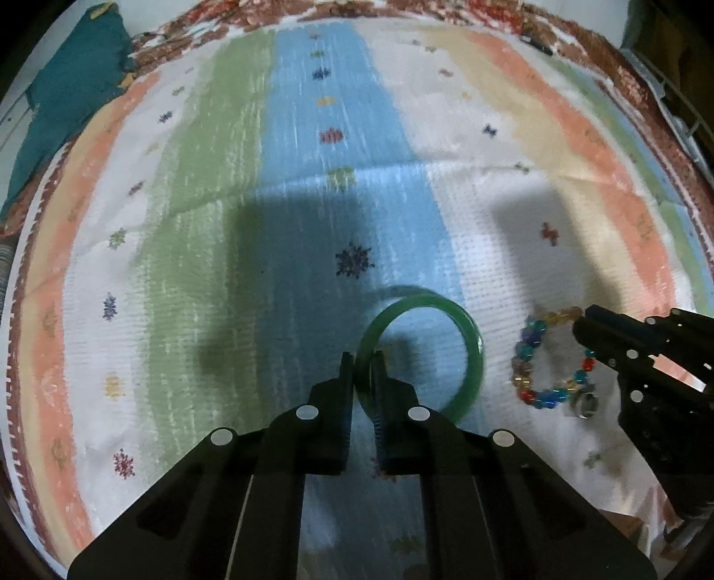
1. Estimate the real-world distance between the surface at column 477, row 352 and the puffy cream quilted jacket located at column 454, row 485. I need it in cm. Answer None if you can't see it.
None
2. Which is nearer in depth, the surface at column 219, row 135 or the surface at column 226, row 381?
The surface at column 226, row 381.
